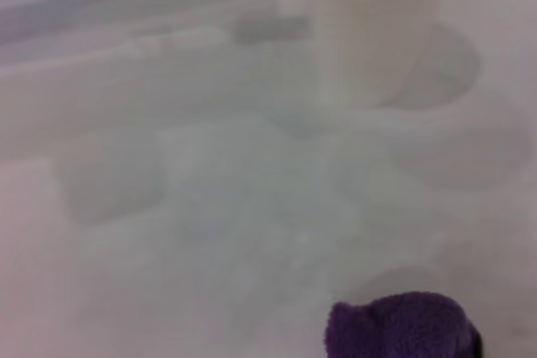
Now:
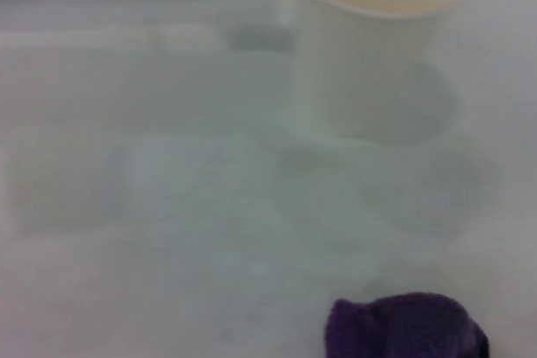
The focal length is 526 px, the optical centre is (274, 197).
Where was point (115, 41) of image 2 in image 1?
[142, 51]
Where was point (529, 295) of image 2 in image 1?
out of view
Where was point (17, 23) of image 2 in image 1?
[54, 47]
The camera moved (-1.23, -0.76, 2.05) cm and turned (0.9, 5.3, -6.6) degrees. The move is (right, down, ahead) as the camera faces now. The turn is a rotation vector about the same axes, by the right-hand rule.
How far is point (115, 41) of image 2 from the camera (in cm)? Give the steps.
In image 1: (142, 51)
Lens distortion: small
Corrected for the turn = (142, 51) rotated by (-0.9, -5.3, 6.6) degrees = (108, 39)
Parallax in x = 108 - 115 = -7 px, too small to triangulate
Depth by eye ≈ 37.4 cm
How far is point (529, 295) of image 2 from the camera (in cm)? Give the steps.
In image 1: out of view, so can't triangulate
Depth by eye ≈ 30.2 cm
